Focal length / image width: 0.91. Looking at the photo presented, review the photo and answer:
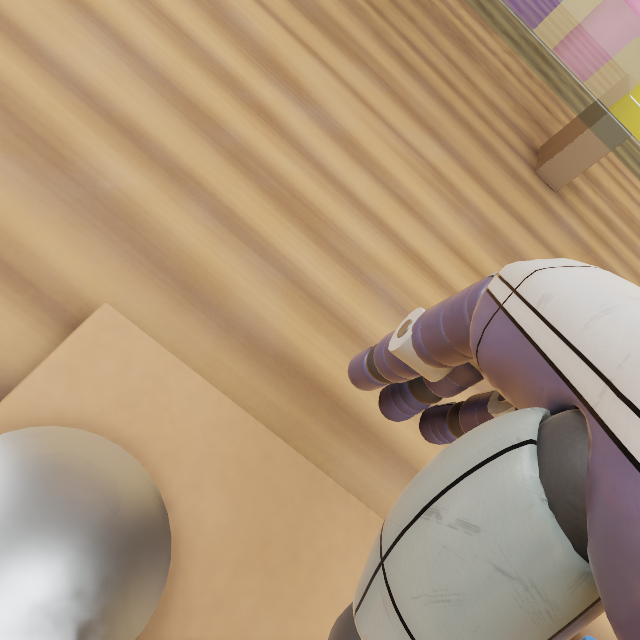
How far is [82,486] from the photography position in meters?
0.160

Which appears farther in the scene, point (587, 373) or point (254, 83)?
point (254, 83)

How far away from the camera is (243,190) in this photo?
0.307 meters

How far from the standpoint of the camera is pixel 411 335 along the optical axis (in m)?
0.162

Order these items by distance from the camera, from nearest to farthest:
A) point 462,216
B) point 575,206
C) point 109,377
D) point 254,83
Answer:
point 109,377 < point 254,83 < point 462,216 < point 575,206

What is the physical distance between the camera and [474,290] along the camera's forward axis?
0.139 m

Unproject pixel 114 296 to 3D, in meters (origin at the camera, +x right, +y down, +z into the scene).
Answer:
(-0.081, -0.009, 0.232)

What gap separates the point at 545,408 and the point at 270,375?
177 mm

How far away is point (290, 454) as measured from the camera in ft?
0.732

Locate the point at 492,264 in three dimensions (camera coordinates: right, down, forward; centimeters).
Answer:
(12.4, -4.0, 42.1)

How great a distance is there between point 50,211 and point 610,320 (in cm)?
21.5

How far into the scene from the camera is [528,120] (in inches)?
24.31

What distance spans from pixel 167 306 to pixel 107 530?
0.349 ft

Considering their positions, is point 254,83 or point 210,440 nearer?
point 210,440

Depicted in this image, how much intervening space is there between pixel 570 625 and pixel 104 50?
1.040ft

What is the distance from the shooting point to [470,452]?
0.275ft

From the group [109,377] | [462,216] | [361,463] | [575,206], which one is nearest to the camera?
[109,377]

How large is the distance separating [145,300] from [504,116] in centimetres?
46.8

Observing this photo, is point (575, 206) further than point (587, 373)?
Yes

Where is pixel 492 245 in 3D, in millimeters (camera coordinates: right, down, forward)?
(128, -55, 435)

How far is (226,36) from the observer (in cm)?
36.8

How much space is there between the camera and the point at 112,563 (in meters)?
0.155

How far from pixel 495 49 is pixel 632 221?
0.249 m
